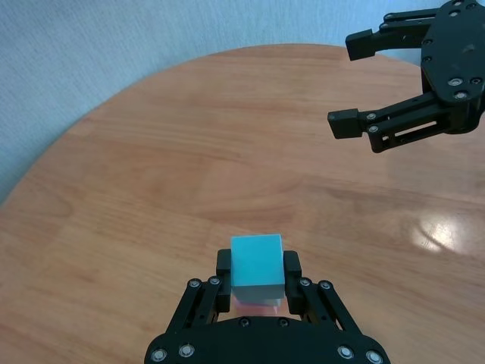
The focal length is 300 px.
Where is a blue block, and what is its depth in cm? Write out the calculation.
Location: (256, 254)
Edges: (231, 270), (283, 268)
Size in the image = √((283 − 231)² + (270 − 268)²) = 52 px
Real size ≈ 2.8 cm
Depth = focal length × real size ÷ size in the image = 300 × 2.8 ÷ 52 = 16.2 cm
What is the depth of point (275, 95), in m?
0.384
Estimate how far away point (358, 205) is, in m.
0.277
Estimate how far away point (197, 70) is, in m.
0.451
